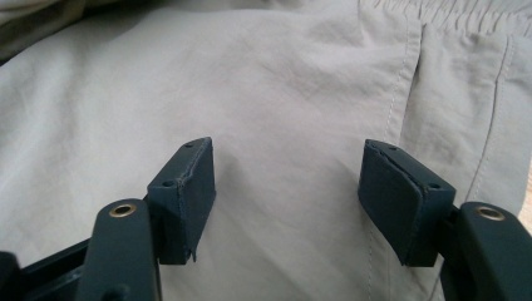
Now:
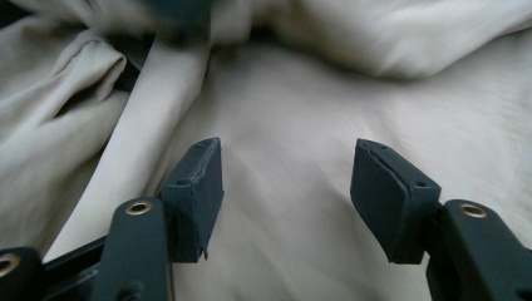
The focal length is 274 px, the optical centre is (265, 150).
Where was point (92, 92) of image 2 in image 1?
moved
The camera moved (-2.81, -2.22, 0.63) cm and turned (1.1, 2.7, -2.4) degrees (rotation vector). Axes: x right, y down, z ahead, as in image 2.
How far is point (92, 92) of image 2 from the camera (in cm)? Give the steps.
Same point in image 1: it moved, so can't triangulate
Depth ≈ 14.7 cm
